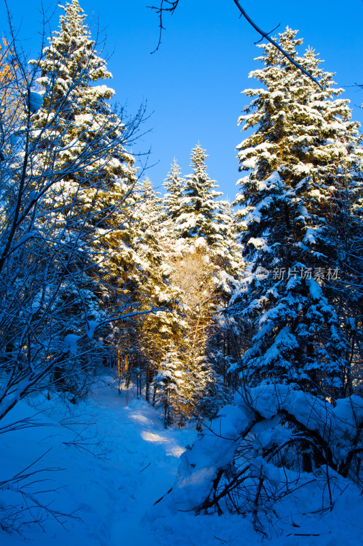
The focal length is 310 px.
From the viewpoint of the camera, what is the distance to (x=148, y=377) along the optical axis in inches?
780

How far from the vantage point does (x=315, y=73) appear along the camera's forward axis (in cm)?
1325

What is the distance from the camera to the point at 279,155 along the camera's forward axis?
12.2m

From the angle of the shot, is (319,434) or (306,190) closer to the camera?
(319,434)

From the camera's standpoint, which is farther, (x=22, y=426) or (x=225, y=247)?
(x=225, y=247)

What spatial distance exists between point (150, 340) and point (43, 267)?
552 inches

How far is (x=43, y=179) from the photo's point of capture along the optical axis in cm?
321

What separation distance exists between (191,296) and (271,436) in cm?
1296

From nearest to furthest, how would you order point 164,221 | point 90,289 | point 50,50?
point 50,50
point 90,289
point 164,221

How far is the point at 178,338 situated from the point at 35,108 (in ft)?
50.3

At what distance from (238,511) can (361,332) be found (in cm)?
628

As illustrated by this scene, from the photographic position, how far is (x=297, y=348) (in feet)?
32.1

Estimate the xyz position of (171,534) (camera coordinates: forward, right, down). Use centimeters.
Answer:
(375, -11, 313)

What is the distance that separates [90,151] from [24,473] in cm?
481

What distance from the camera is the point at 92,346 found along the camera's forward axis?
173 inches

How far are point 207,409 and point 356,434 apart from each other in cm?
1197

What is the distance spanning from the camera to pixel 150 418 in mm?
16312

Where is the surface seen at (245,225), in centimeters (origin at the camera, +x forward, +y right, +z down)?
(1190, 244, -180)

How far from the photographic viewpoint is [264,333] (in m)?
10.0

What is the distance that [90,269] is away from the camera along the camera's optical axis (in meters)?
9.38

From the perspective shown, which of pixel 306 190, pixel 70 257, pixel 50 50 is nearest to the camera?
pixel 70 257

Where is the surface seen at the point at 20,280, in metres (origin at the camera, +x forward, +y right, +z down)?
(3.75, -1.94, 0.09)

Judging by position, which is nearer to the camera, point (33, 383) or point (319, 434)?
point (33, 383)
